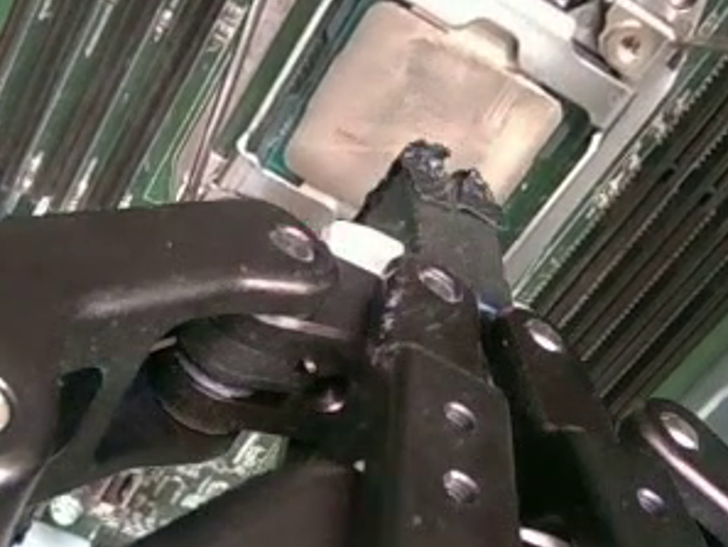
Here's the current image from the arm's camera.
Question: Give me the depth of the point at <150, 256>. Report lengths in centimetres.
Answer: 9.7 centimetres

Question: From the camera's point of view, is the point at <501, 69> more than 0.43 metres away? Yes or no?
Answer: No

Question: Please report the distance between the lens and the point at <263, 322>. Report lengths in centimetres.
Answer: 10.7 centimetres

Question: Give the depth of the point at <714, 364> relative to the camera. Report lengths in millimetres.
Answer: 224 millimetres

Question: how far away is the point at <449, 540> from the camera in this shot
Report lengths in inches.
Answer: 3.0 inches

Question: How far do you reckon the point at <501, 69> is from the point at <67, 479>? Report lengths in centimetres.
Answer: 11.7 centimetres

